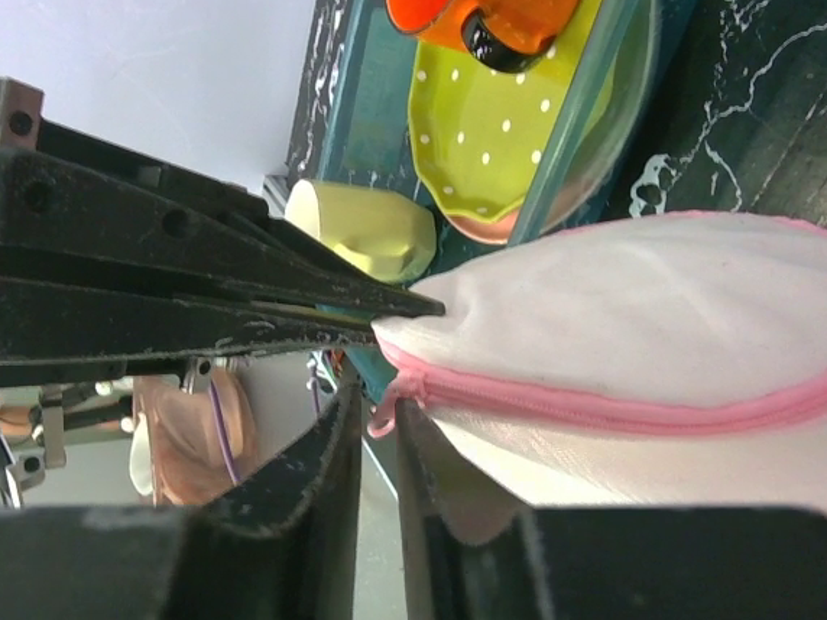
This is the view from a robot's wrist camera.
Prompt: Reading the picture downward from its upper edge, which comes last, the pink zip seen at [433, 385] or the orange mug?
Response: The pink zip.

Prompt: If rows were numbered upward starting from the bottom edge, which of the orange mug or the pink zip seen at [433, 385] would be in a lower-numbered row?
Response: The pink zip.

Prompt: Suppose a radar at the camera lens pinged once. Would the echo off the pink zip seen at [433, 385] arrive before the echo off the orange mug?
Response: Yes.

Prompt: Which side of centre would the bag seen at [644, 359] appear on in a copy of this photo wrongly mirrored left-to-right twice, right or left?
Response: Right.

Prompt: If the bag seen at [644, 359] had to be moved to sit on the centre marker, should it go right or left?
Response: Left.

